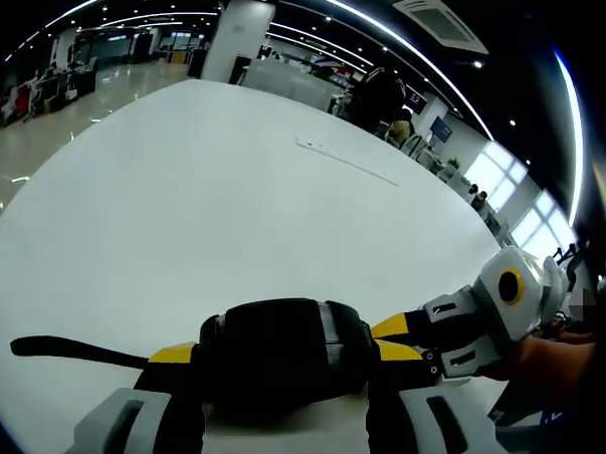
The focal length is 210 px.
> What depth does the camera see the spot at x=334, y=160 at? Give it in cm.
about 42.8 centimeters
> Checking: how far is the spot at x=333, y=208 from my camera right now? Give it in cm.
about 29.5 centimeters
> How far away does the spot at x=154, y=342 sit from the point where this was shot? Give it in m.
about 0.105 meters
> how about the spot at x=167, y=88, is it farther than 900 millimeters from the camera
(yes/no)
no
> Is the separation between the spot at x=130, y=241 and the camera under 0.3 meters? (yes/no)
yes
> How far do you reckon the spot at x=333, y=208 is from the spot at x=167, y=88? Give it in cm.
about 65.4 centimeters
